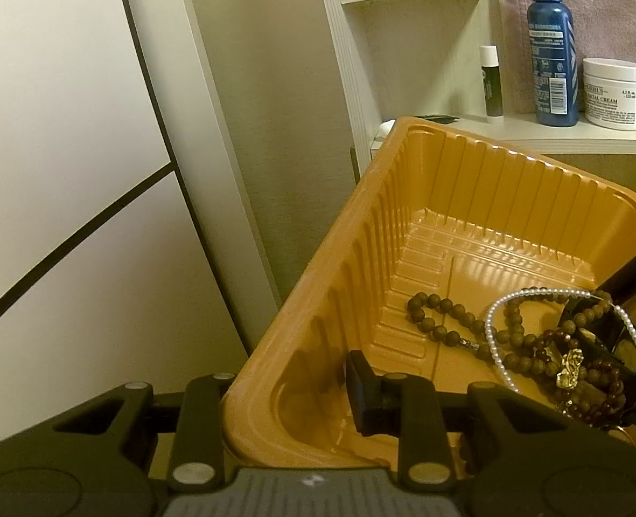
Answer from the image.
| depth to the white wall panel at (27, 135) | 0.238 meters |
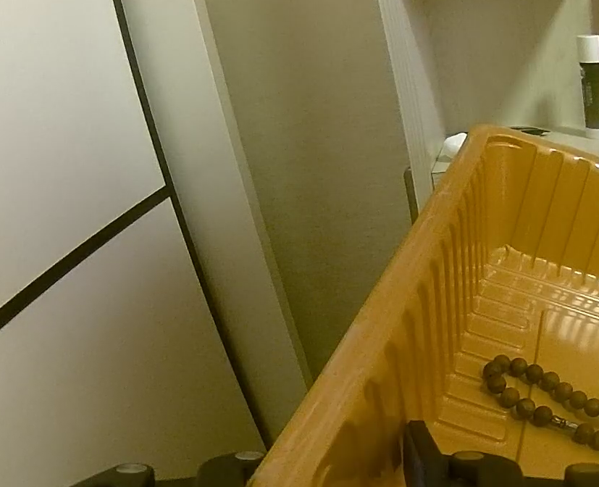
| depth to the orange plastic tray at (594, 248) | 0.279 meters |
